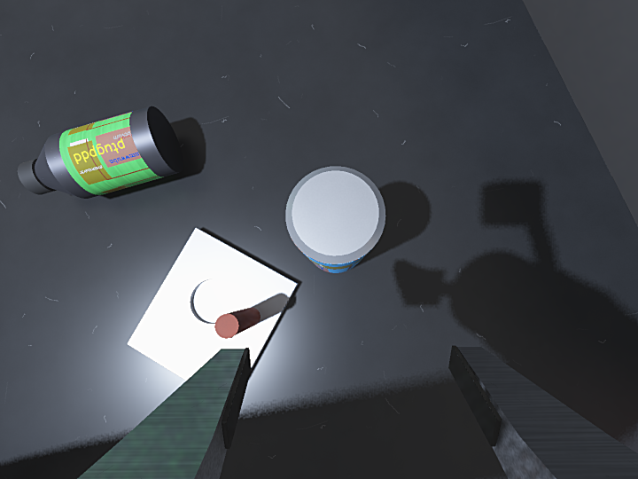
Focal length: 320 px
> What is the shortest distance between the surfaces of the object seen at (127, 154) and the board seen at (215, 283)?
roughly 52 millimeters
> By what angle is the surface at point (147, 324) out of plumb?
roughly 90°
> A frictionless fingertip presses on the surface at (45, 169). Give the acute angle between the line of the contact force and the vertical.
roughly 38°
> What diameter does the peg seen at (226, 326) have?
roughly 17 millimeters
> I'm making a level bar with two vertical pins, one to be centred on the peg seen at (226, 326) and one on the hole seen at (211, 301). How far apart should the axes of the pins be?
roughly 39 millimeters
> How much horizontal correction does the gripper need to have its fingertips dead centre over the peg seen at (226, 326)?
roughly 80 millimeters
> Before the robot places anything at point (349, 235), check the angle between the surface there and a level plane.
roughly 0°
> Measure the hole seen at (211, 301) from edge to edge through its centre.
roughly 40 millimeters
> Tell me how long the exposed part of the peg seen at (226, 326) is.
roughly 64 millimeters
